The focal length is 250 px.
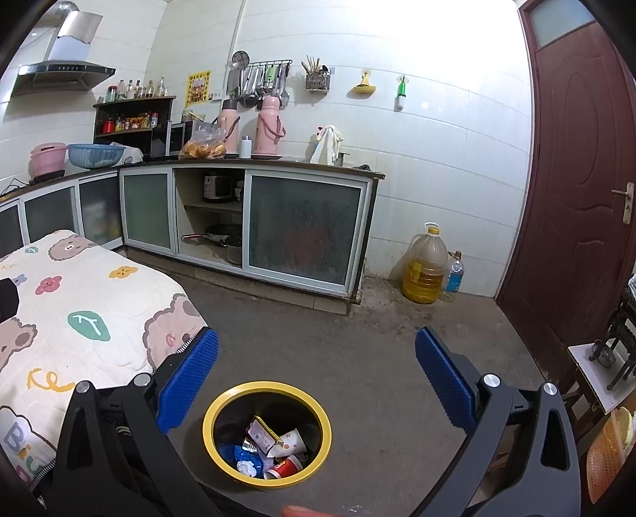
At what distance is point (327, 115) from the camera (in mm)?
1436

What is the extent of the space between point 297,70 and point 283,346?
174.0cm

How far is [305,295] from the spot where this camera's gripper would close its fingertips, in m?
1.168

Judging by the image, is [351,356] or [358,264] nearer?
[351,356]

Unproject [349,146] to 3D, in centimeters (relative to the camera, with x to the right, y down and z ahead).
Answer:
(20.7, -74.2, 148.5)

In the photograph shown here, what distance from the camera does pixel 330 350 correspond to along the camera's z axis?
1.027 metres

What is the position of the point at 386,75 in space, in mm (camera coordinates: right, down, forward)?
(456, -1220, 1248)

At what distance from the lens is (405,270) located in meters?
1.704

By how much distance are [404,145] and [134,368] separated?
5.515 feet

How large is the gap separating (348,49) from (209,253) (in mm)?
1703

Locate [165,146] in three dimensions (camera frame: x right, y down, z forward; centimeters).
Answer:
(-100.2, -73.5, 125.8)

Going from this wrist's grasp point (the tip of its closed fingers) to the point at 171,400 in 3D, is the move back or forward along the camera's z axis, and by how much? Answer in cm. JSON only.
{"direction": "back", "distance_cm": 6.5}

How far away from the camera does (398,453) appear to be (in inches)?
22.33

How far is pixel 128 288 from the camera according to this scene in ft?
1.138

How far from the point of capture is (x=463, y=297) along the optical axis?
1.588 meters

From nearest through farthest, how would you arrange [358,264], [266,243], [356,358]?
[356,358] < [358,264] < [266,243]

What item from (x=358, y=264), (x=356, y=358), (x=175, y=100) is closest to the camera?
(x=356, y=358)

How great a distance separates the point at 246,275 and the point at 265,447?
37.62 inches

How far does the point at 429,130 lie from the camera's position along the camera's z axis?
1.330 meters

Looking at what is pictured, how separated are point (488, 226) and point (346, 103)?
4.317 feet

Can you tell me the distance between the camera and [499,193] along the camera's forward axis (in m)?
1.349

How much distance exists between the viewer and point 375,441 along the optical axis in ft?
2.026

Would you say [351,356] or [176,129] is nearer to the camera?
[351,356]

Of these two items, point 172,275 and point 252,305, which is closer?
point 252,305

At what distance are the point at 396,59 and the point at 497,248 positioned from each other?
154.6 cm

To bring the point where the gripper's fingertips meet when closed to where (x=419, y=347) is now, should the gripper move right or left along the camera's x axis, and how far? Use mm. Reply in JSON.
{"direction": "right", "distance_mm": 48}

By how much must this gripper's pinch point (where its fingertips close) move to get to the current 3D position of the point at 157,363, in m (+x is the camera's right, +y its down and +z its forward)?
(-0.245, 0.122, 0.159)
